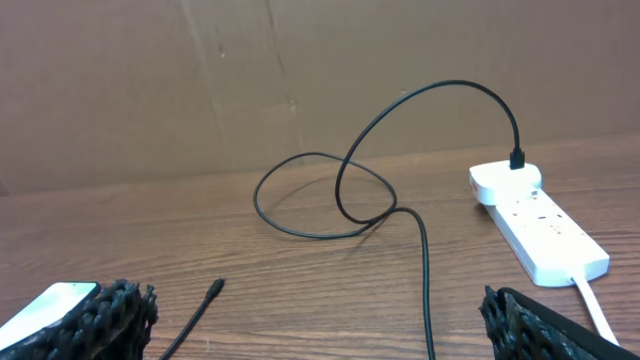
How far do I shift left or right to line up with the white power strip located at column 563, row 259, in cm? Positive means left.

-20.9

Along the tool's pointing axis, how far past the tip is the white power strip located at column 563, row 259, in cm?

17.4

